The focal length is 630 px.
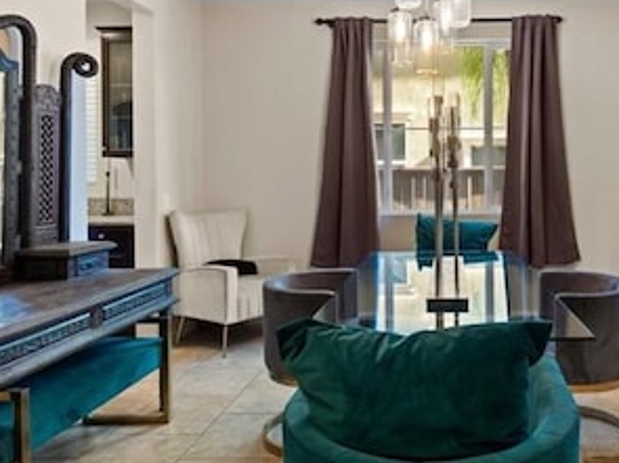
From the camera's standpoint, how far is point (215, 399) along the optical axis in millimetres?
3755

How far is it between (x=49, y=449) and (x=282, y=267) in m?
2.11

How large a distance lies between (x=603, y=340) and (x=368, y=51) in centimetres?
320

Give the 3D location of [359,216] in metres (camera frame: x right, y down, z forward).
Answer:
(0.42, -0.12, 5.01)

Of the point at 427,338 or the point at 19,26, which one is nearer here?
the point at 427,338

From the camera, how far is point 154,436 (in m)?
3.31

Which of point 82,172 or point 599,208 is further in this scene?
point 599,208

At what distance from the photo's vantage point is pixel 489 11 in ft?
16.0

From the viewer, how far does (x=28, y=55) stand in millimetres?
3220

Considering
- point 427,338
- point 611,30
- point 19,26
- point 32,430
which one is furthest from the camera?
point 611,30

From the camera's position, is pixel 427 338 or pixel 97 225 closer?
pixel 427 338

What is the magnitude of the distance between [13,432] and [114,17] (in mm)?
3999

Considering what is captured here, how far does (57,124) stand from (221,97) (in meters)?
2.12

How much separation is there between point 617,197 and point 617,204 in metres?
0.05

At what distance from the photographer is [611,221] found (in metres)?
4.81

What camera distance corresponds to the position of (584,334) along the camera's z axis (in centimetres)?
221

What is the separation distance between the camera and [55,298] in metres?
2.73

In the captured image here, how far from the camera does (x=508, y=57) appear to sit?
4.93 m

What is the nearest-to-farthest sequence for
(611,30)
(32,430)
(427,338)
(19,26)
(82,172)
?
(427,338) < (32,430) < (19,26) < (82,172) < (611,30)

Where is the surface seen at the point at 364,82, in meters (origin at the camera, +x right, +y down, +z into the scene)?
(0.44, -1.18, 4.97)

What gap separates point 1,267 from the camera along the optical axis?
10.2 feet

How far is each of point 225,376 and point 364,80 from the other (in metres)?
2.41

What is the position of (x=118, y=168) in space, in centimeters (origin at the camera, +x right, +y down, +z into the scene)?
(-153, -55, 572)
